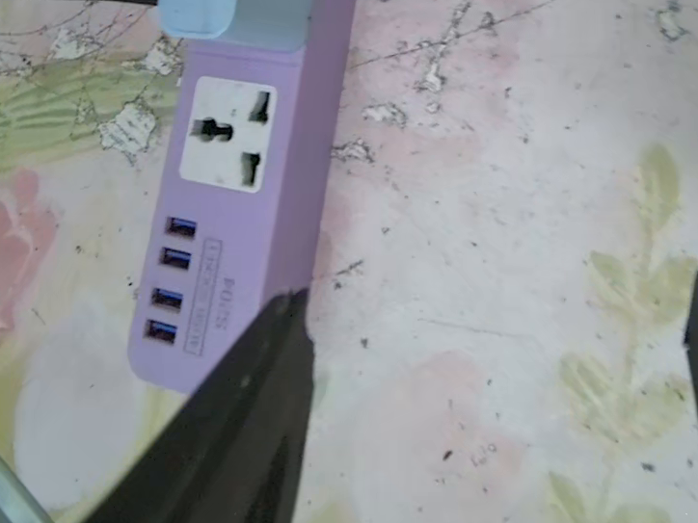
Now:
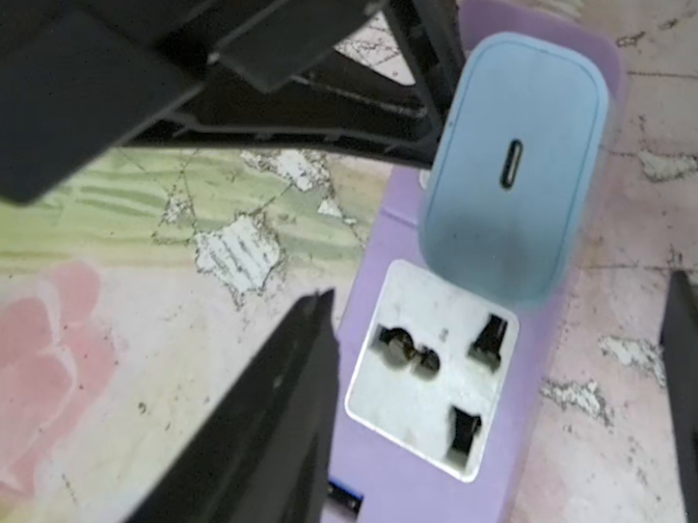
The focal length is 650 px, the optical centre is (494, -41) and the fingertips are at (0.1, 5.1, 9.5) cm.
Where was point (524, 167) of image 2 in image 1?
out of view
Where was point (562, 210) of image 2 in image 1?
out of view
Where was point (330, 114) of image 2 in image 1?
out of view
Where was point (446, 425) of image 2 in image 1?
[241, 164]
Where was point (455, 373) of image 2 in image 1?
[243, 132]
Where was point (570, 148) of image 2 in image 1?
out of view
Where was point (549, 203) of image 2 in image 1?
out of view
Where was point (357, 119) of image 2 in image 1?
out of view
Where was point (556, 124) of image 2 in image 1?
out of view
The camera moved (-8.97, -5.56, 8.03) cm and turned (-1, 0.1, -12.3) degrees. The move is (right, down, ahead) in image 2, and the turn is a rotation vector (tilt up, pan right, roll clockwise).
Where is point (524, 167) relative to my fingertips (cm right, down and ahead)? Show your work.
Same point in image 1: out of view, so can't triangulate
Depth ≈ 11.3 cm
Right of the camera ≈ 0.5 cm
Down from the camera ≈ 3.4 cm
From the fingertips = (right, down, depth) - fingertips = (0.5, 3.4, 11.3) - (0.1, 5.1, 9.5) = (0.4, -1.7, 1.8) cm
Between the fingers? no
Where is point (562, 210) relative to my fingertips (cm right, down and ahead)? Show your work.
Same point in image 1: out of view, so can't triangulate
Depth ≈ 11.0 cm
Right of the camera ≈ 1.2 cm
Down from the camera ≈ 4.0 cm
From the fingertips = (right, down, depth) - fingertips = (1.2, 4.0, 11.0) - (0.1, 5.1, 9.5) = (1.1, -1.1, 1.5) cm
Between the fingers? no
